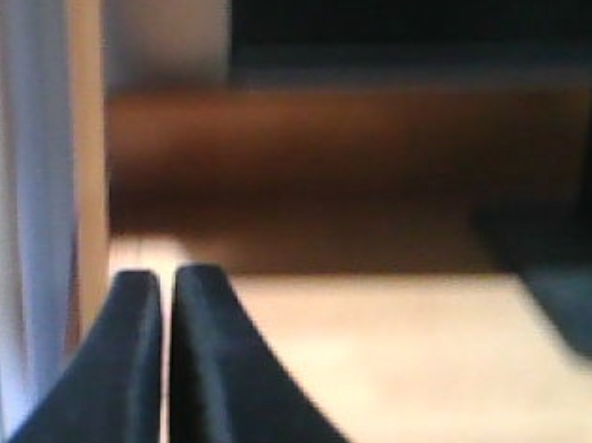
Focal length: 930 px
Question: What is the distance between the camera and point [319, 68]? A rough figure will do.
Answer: Depth: 48cm.

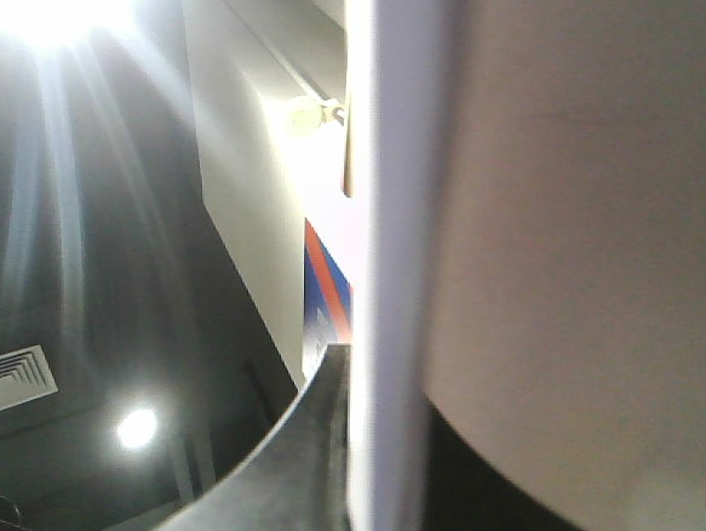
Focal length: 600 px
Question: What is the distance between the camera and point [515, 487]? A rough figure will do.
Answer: Depth: 7cm.

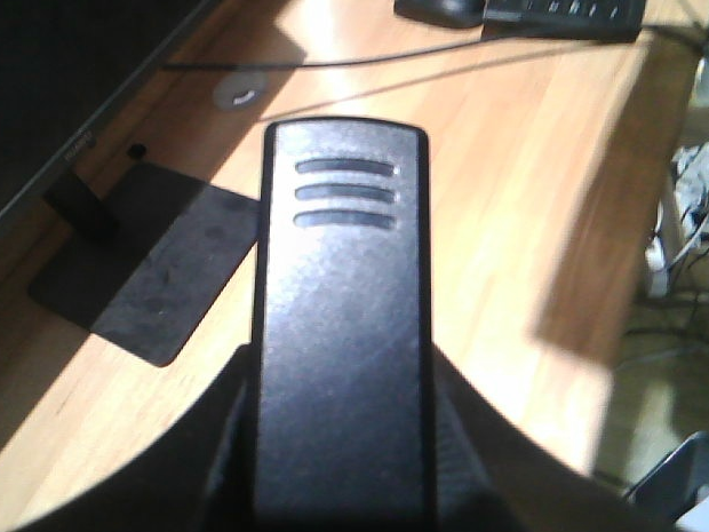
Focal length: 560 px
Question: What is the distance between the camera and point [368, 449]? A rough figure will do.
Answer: Depth: 8cm.

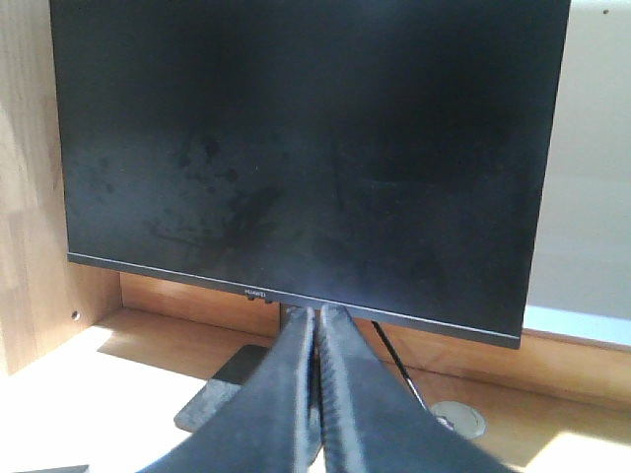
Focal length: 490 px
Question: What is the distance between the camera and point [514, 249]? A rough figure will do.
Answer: Depth: 42cm.

